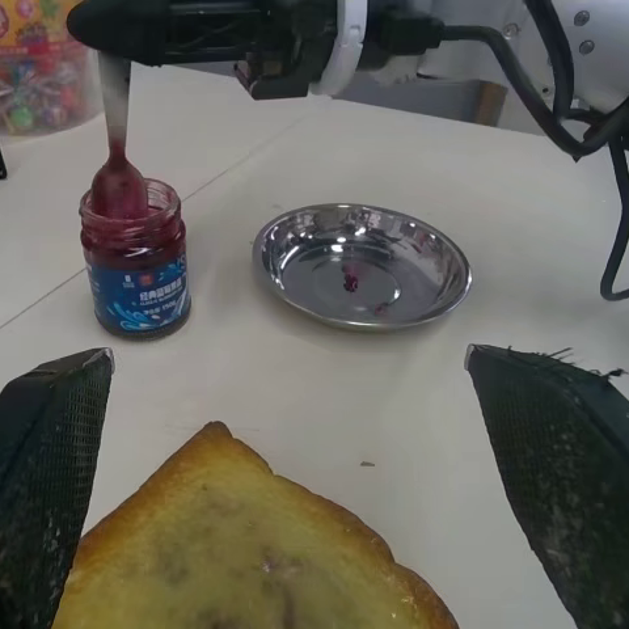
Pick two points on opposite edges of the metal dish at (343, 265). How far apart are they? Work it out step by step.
Physical span ≈ 13.9 cm
Edges: (253, 256), (471, 278)
Apparent span = sqrt((471 - 253)^2 + (278 - 256)^2) = 219 px
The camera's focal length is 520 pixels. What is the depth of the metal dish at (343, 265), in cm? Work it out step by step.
Distance = focal length * physical span / apparent span = 520 * 13.9 / 219 = 33.0 cm
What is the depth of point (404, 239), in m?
0.37
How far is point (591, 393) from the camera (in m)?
0.07
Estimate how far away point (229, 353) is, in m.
0.30
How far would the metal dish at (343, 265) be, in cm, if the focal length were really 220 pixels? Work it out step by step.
Distance = focal length * physical span / apparent span = 220 * 13.9 / 219 = 14.0 cm
